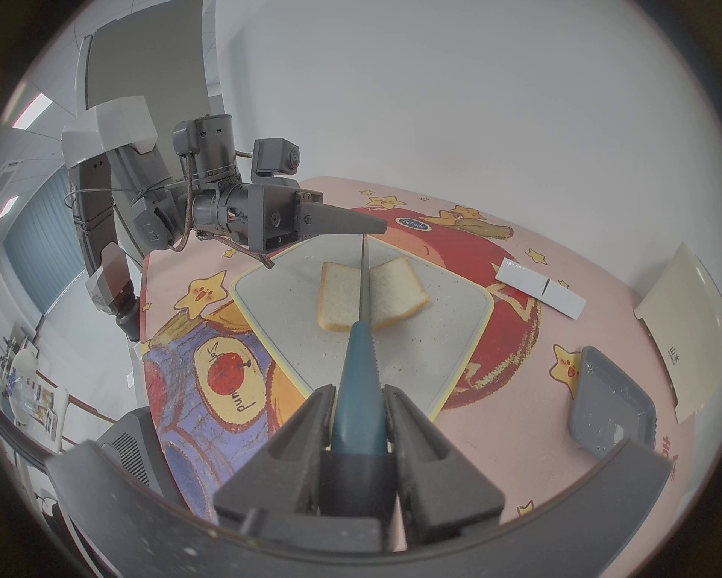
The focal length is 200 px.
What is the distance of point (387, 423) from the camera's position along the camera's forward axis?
0.066 metres

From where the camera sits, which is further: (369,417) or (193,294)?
(193,294)

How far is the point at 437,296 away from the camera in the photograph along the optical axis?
0.655 feet

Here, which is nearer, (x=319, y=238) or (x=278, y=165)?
(x=278, y=165)

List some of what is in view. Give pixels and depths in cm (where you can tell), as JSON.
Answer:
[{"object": "white folded card", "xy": [544, 288]}, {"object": "grey plate", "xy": [611, 406]}, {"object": "pale cutting board", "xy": [288, 316], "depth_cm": 19.0}, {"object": "knife", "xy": [361, 274]}]

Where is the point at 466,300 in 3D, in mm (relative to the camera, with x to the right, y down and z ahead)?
(115, 13, 194)

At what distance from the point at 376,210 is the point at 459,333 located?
29.0 centimetres

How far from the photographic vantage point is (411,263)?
24.1 cm

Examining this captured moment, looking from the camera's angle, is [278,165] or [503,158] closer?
[278,165]

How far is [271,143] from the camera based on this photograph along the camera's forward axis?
13.5 cm

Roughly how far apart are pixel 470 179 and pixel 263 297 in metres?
0.453

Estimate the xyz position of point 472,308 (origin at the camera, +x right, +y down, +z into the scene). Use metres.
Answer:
(0.117, 0.021, 0.186)

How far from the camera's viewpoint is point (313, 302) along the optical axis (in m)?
0.201

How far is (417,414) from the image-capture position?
0.215ft

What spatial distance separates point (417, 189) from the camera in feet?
1.475

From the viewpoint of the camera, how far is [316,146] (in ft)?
1.865

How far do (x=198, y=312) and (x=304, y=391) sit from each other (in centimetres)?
17.5

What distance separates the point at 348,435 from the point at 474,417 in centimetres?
11.5
